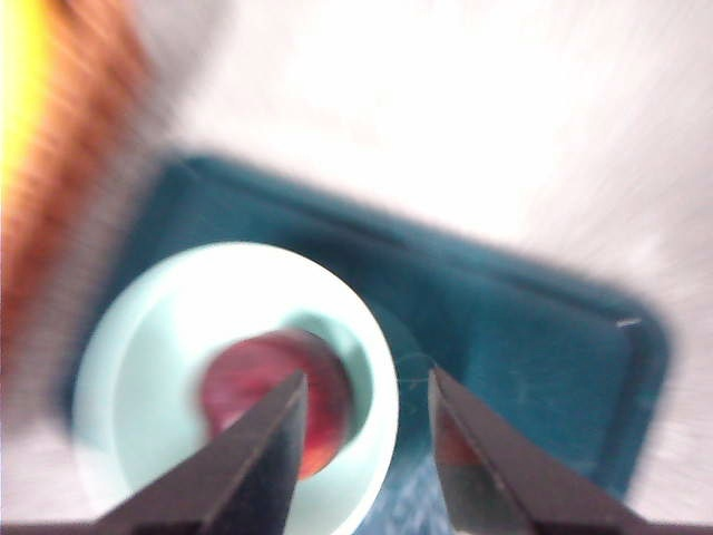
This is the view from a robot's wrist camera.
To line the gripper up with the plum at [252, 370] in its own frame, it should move 4.3 cm to the left and 3.3 cm down.
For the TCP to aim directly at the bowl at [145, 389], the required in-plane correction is 9.6 cm to the left and 5.6 cm down.
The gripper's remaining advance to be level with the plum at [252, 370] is 5.9 cm.
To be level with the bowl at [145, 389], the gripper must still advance 8.0 cm.
